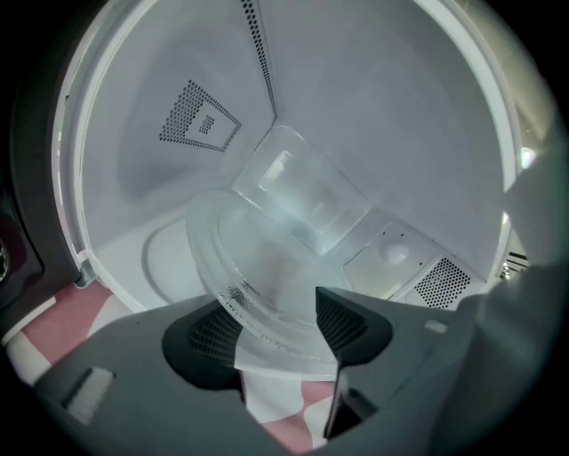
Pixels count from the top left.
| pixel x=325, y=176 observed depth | 263 mm |
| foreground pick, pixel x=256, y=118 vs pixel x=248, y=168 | Pixel x=256, y=118 |
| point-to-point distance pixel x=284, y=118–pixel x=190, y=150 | 173 mm |
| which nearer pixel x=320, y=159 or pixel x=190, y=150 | Pixel x=190, y=150 |
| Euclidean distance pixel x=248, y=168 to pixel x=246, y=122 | 100 mm |
